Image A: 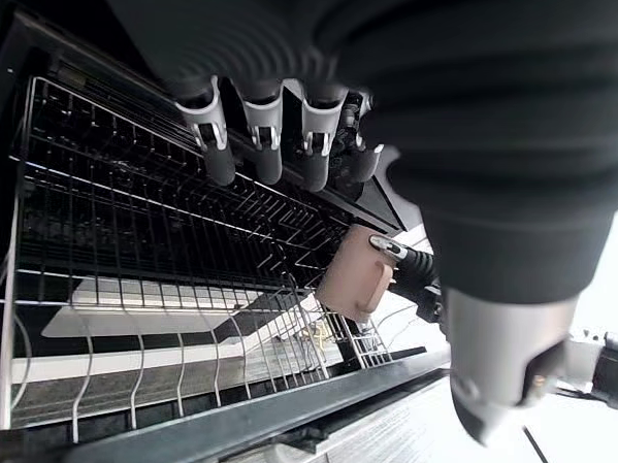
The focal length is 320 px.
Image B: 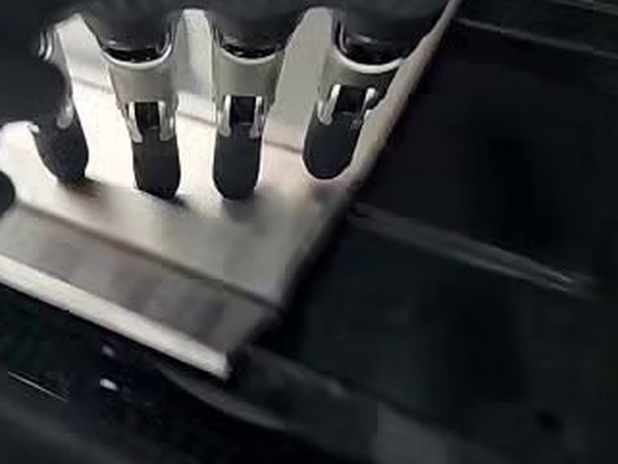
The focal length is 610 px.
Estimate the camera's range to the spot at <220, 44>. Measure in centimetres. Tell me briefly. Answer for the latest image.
Maybe 16 centimetres.
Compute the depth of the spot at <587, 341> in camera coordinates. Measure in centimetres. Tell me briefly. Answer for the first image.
I'd estimate 32 centimetres.
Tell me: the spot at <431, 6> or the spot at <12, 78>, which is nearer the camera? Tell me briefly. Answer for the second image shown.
The spot at <12, 78> is in front.
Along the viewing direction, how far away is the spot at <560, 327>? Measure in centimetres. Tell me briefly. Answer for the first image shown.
7 centimetres.
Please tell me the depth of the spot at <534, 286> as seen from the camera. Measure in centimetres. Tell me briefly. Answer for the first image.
6 centimetres.
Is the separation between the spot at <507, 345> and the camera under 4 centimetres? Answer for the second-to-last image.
no
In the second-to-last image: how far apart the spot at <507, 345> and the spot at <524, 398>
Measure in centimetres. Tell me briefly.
2 centimetres
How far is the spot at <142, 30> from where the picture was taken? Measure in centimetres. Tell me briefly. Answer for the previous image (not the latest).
7 centimetres, roughly.
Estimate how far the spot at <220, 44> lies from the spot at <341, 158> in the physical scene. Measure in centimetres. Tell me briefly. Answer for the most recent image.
They're about 7 centimetres apart.
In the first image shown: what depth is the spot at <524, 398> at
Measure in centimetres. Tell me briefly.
Looks like 8 centimetres.
